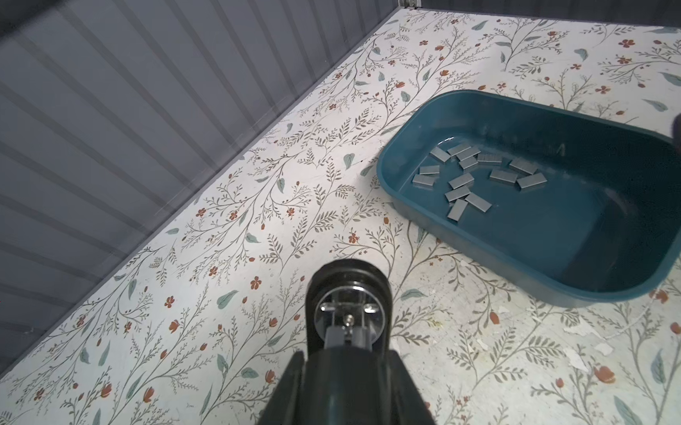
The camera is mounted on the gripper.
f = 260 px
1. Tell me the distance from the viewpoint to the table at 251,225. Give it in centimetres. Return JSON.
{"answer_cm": 41.2}
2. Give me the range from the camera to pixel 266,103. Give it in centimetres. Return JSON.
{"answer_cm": 55.3}
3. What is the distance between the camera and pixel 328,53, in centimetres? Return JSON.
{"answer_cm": 59.6}
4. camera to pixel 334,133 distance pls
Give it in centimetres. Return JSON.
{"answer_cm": 46.2}
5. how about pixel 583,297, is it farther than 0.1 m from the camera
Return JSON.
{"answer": true}
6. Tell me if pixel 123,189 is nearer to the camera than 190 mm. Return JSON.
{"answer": false}
